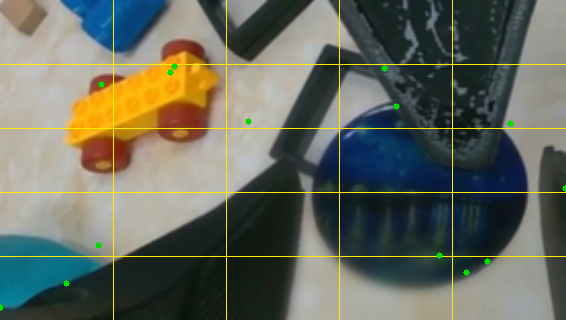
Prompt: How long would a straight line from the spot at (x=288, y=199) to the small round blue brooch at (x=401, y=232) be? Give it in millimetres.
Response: About 24mm

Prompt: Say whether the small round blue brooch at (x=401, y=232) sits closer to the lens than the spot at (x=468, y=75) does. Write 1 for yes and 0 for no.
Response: 0

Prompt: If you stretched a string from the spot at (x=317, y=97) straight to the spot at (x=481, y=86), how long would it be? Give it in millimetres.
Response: About 259mm

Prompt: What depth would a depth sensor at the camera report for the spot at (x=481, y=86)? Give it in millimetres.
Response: About 116mm

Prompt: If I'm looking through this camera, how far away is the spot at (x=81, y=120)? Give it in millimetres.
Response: About 467mm

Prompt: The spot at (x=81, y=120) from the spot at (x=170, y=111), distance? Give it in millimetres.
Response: About 74mm

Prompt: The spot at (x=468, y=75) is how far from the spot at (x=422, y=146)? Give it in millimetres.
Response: About 16mm

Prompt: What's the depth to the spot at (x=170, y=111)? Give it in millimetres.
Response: About 424mm

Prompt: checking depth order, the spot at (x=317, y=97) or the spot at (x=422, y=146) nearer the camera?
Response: The spot at (x=422, y=146)

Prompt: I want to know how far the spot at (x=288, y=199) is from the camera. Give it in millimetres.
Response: About 132mm

